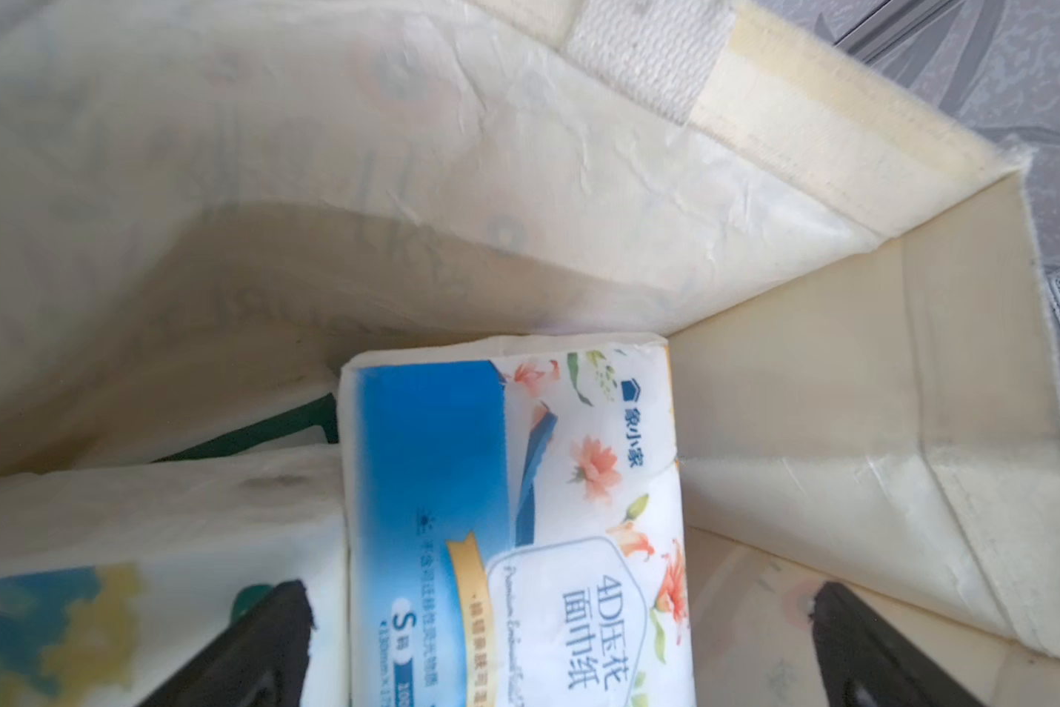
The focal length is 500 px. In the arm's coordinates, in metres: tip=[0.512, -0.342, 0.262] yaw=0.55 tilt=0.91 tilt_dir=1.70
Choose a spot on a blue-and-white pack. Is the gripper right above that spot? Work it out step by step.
Blue-and-white pack: pixel (522, 654)
Going straight down, the gripper lands at: (507, 590)
Gap right in the image ≈ 0.006 m
Gap up in the image ≈ -0.013 m
Image right, in the arm's axes = (cos(yaw), sin(yaw)) = (cos(0.55), sin(0.55)) = (0.853, 0.523)
Image up, in the arm's axes = (-sin(yaw), cos(yaw)) = (-0.523, 0.853)
Move = gap right · image right + gap up · image up = 0.006 · (0.853, 0.523) + (-0.013) · (-0.523, 0.853) = (0.012, -0.008) m
Target = tip + move = (0.512, -0.342) + (0.012, -0.008) = (0.524, -0.350) m
Distance to move = √(0.012² + (-0.008)²) = 0.014 m
Lined up (within 0.02 m)? 0.014 < 0.02, so yes
